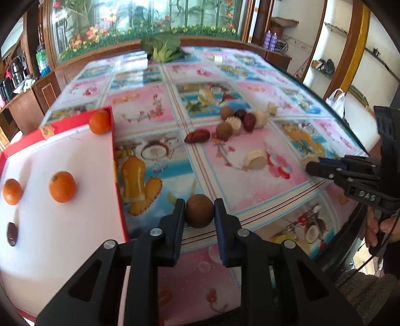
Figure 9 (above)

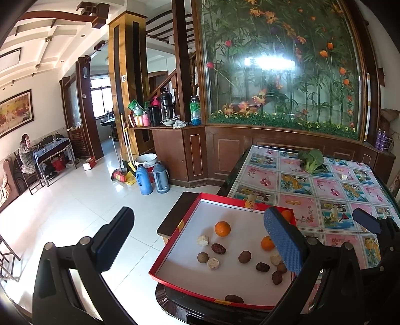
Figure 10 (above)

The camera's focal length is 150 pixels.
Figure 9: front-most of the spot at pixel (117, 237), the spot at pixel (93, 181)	the spot at pixel (117, 237)
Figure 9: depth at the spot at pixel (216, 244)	12 centimeters
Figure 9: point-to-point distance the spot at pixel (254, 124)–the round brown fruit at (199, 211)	16 centimeters
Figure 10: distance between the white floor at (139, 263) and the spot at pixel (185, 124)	136 centimeters
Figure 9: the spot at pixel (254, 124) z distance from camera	21 centimeters
